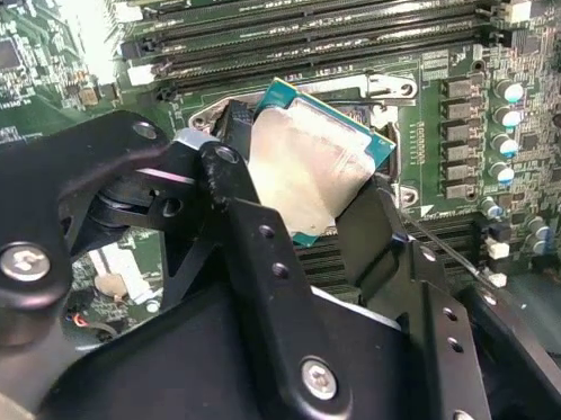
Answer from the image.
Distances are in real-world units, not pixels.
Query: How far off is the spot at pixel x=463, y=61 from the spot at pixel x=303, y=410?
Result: Approximately 17.8 cm
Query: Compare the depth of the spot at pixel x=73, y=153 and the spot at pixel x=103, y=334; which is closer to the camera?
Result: The spot at pixel x=73, y=153
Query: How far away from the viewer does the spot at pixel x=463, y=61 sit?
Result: Approximately 19.1 cm
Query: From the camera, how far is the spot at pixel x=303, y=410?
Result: Approximately 5.8 cm
